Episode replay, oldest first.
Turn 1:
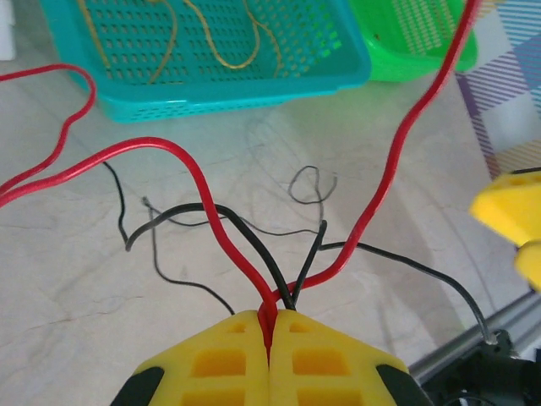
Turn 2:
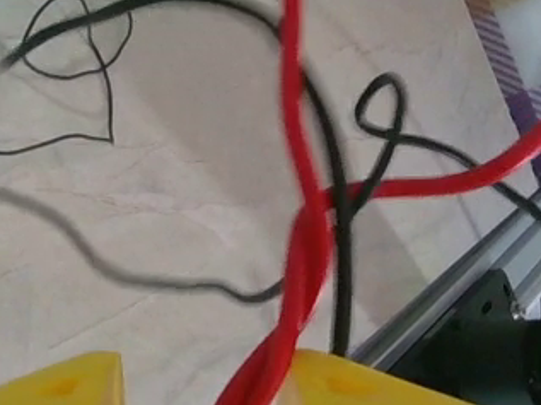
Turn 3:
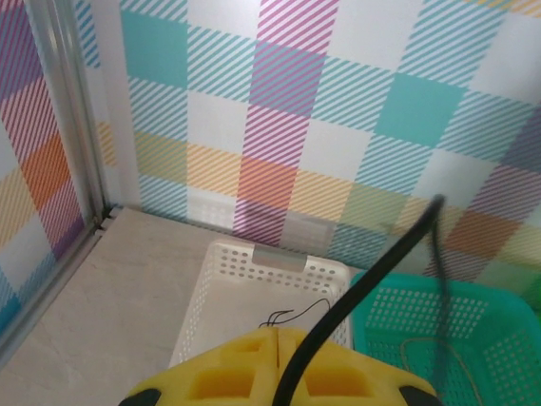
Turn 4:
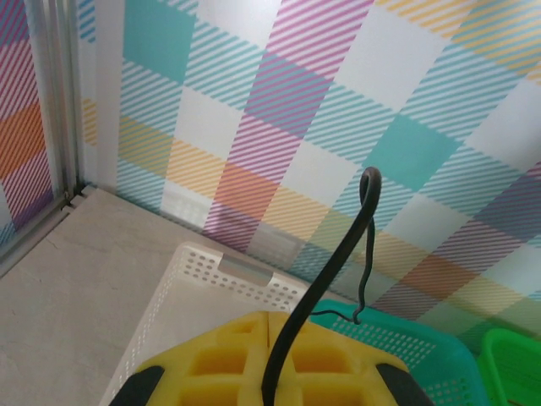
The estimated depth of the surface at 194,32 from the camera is 39cm.
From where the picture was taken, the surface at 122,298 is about 48cm away.
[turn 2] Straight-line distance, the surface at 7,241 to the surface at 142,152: 9cm.
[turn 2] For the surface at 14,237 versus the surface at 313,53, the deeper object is the surface at 313,53.
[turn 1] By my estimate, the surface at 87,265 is 25cm from the camera.
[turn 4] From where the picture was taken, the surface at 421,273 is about 55cm away.
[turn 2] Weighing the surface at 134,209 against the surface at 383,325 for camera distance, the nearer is the surface at 134,209.
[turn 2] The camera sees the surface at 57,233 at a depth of 31cm.
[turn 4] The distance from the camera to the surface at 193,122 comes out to 47cm.
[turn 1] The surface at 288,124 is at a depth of 39cm.
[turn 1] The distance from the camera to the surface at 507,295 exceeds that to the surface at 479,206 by 33cm.
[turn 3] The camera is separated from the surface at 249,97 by 51cm.
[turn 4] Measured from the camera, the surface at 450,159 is 42cm away.
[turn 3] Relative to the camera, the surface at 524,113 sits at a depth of 45cm.
